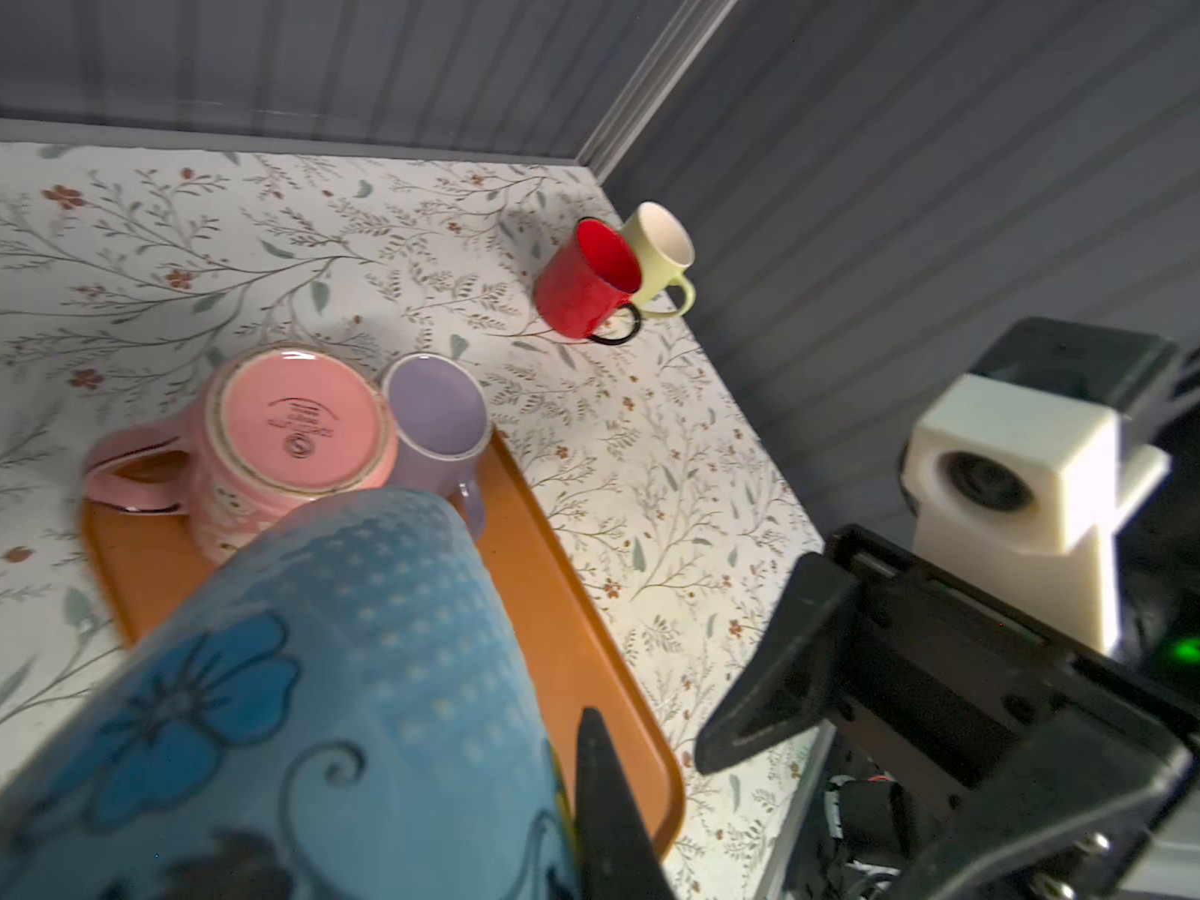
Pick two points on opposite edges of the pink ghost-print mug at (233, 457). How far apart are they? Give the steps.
Physical span: about 15.1 cm
Edge pixels: (122, 511), (376, 389)
Span in pixels = sqrt((376 - 122)^2 + (511 - 389)^2) = 282 px
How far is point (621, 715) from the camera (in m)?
0.399
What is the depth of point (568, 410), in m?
0.515
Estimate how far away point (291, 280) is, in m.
0.394
